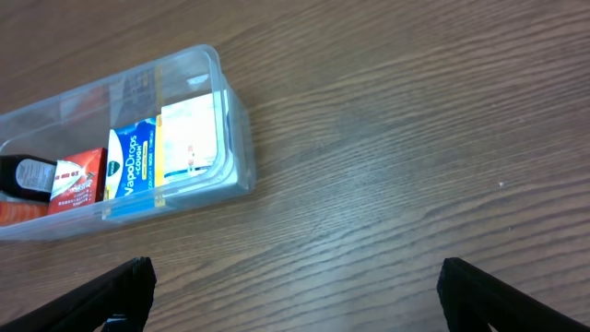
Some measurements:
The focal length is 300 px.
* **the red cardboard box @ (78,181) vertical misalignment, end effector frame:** down 91 millimetres
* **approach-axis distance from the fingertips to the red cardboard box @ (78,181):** 235 millimetres
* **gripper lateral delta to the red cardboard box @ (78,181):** left 252 millimetres
